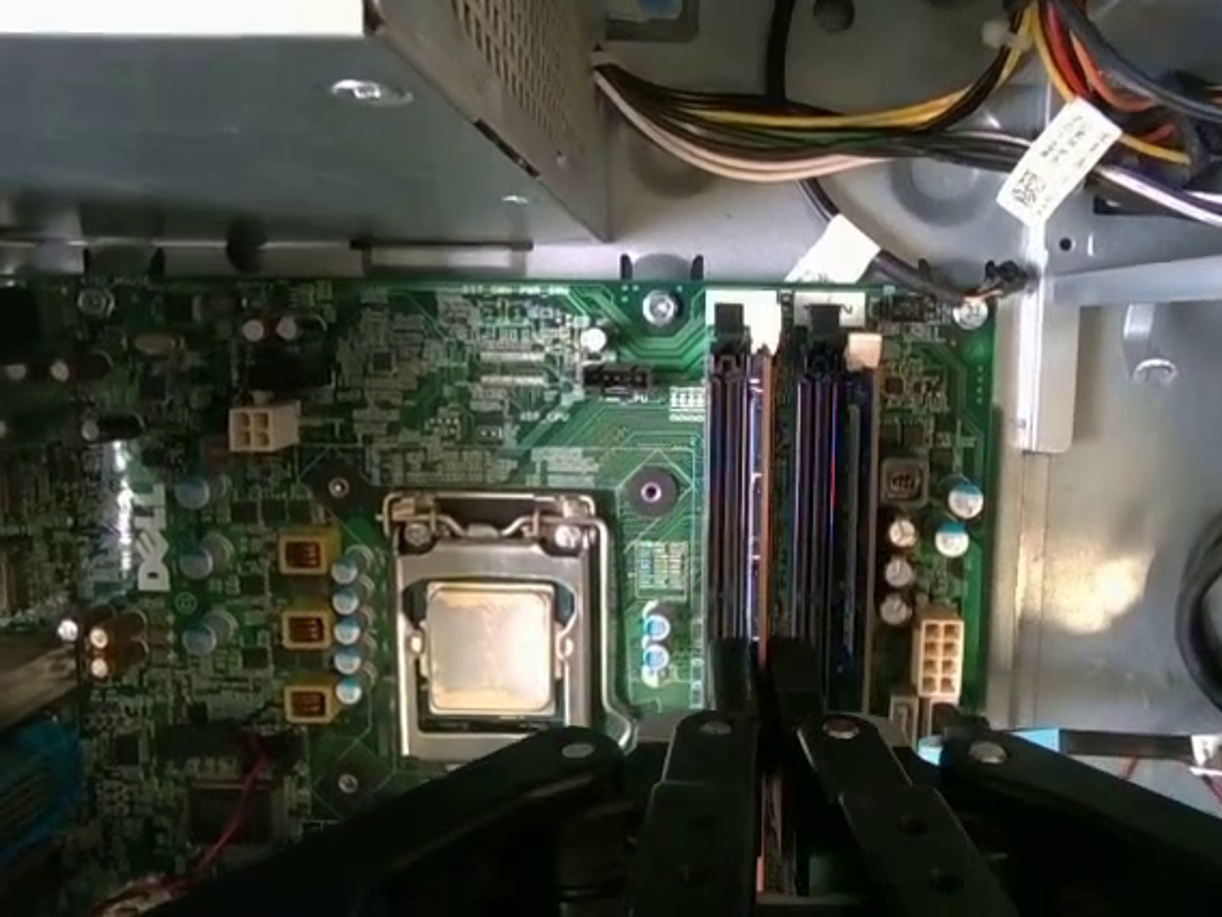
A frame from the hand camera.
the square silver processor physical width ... 0.030 metres
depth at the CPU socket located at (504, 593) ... 0.201 metres
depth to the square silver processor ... 0.202 metres
